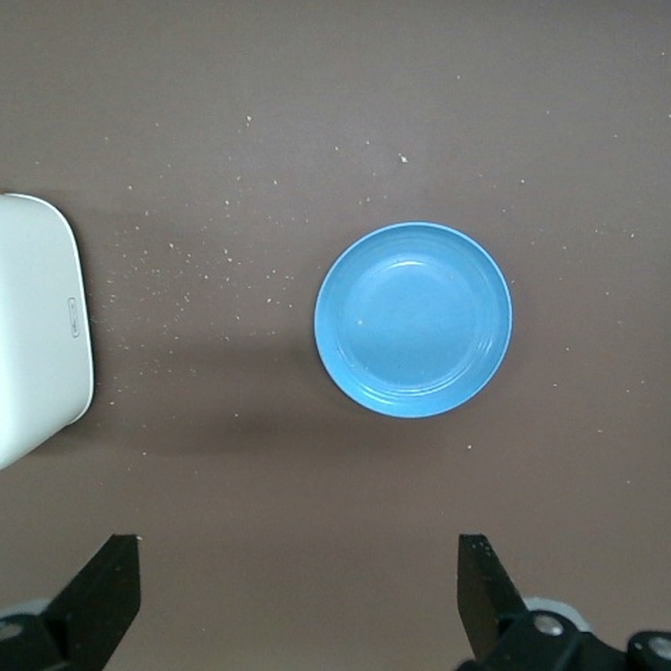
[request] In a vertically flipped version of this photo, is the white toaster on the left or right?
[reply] left
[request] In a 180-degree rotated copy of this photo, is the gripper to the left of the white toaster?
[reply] yes
